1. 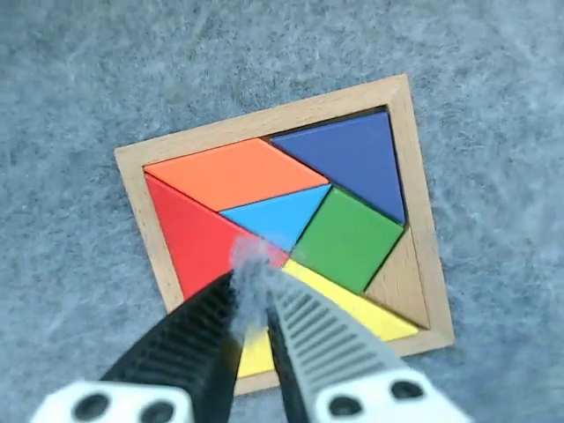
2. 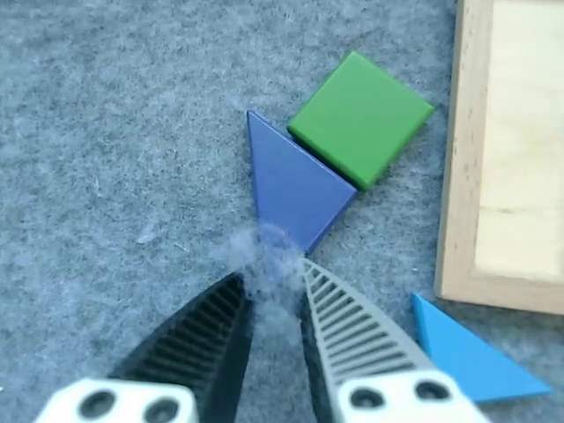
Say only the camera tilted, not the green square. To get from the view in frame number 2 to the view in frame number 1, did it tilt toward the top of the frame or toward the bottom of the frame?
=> toward the top of the frame
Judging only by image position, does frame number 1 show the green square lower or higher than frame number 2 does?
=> lower
